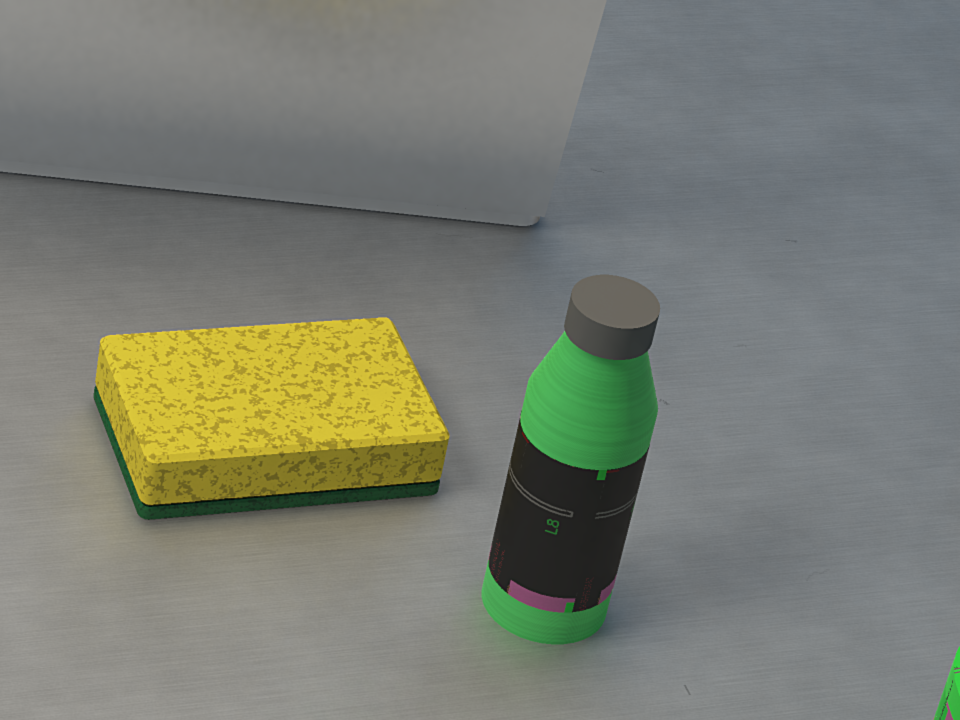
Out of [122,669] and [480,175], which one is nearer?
[122,669]

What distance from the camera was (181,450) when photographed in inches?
44.70

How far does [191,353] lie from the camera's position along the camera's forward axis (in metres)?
1.18

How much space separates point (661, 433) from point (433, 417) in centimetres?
10.8

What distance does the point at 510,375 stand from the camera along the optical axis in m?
1.25

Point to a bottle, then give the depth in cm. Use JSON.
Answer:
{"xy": [576, 467], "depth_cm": 108.3}

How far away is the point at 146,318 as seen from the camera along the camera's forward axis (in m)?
1.24

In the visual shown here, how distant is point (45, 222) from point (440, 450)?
8.33 inches

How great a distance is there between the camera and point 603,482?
1088mm

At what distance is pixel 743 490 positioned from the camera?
1.22 metres

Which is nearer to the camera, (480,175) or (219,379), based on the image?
(219,379)

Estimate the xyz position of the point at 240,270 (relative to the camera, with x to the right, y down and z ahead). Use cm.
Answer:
(-9.5, -3.5, 127.8)

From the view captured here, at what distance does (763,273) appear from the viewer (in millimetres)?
1339

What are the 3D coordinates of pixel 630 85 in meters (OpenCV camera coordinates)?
(0.067, -0.122, 1.442)

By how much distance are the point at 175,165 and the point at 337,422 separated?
0.19 meters

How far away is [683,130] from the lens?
1.42 m

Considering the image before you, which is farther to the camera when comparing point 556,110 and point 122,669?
point 556,110

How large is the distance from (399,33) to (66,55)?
12.9cm
